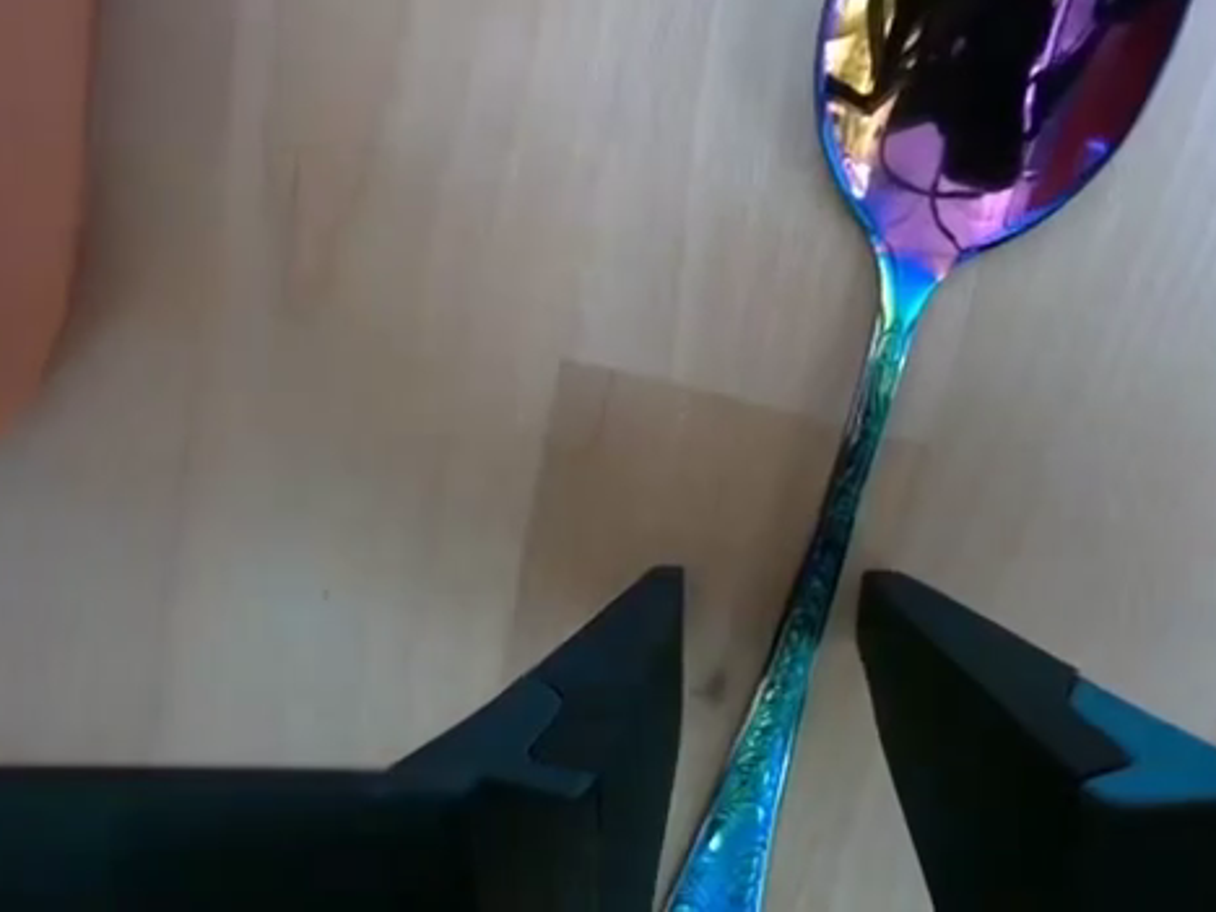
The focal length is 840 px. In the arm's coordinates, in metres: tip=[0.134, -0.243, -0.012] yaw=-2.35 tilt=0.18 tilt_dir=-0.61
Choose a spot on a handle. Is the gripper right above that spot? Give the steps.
Handle: at (726, 869)
Where the gripper would land: (774, 600)
Error right in the picture ≈ -0.006 m
Error up in the picture ≈ -0.038 m
Picture right, in the arm's axes = (cos(yaw), sin(yaw)) = (cos(-2.35), sin(-2.35)) = (-0.703, -0.711)
Picture up, in the arm's axes = (-sin(yaw), cos(yaw)) = (0.711, -0.703)
Move = error right × picture right + error up × picture up = -0.006 × (-0.703, -0.711) + (-0.038) × (0.711, -0.703) = (-0.023, 0.031) m
Goal = tip + move = (0.134, -0.243) + (-0.023, 0.031) = (0.111, -0.212) m
Distance to move = √((-0.023)² + 0.031²) = 0.039 m
Lined up (within 0.02 m)? 0.039 ≥ 0.02, so no
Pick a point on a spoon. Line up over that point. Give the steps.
Spoon: at (986, 71)
Where the gripper would land: (774, 600)
Error right in the picture ≈ 0.022 m
Error up in the picture ≈ 0.064 m
Picture right, in the arm's axes = (cos(yaw), sin(yaw)) = (cos(-2.35), sin(-2.35)) = (-0.703, -0.711)
Picture up, in the arm's axes = (-sin(yaw), cos(yaw)) = (0.711, -0.703)
Move = error right × picture right + error up × picture up = 0.022 × (-0.703, -0.711) + 0.064 × (0.711, -0.703) = (0.030, -0.061) m
Goal = tip + move = (0.134, -0.243) + (0.030, -0.061) = (0.164, -0.304) m
Distance to move = √(0.030² + (-0.061)²) = 0.068 m
Lined up before moving (within 0.02 m)? 0.068 ≥ 0.02, so no
